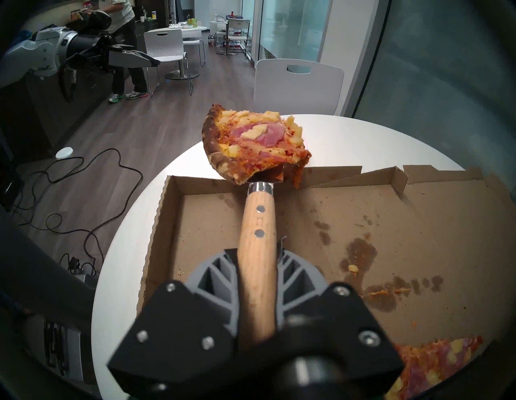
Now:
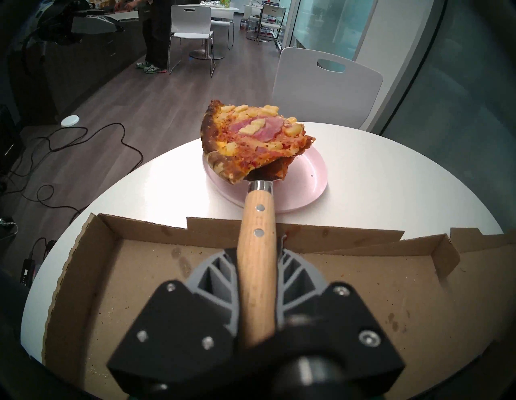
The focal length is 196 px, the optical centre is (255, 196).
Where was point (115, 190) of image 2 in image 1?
[166, 172]
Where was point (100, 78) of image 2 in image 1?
[85, 109]
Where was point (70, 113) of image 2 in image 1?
[63, 145]
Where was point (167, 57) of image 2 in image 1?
[145, 81]
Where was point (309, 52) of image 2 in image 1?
[279, 60]
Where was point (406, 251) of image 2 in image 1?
[368, 181]
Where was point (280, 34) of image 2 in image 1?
[247, 45]
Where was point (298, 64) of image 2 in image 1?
[271, 72]
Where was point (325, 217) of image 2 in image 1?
hidden
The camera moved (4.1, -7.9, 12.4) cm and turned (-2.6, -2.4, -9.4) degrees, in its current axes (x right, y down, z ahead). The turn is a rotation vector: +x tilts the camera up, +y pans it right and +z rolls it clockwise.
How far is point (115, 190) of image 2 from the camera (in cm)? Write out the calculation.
In image 1: (166, 172)
Lens distortion: too large to triangulate
Depth ~ 23.5 cm
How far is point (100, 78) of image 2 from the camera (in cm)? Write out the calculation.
In image 1: (85, 109)
Lens distortion: too large to triangulate
Depth ~ 188.3 cm
